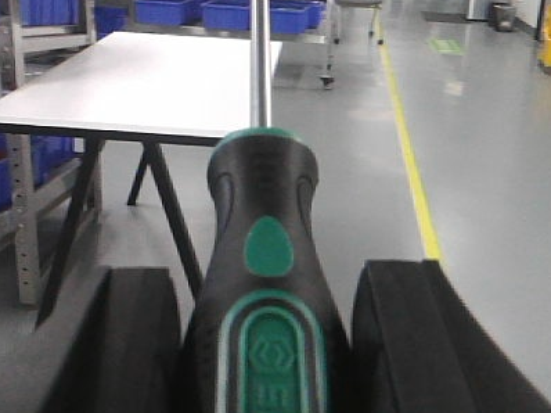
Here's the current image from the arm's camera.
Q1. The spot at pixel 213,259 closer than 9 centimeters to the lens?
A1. no

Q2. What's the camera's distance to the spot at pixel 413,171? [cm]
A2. 326 centimeters

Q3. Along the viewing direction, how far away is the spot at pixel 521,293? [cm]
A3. 231 centimeters

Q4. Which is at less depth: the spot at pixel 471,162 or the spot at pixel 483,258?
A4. the spot at pixel 483,258

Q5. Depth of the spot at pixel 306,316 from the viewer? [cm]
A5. 10 centimeters

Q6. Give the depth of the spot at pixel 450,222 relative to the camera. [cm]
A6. 276 centimeters

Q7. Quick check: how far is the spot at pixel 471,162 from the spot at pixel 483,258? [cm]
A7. 100 centimeters

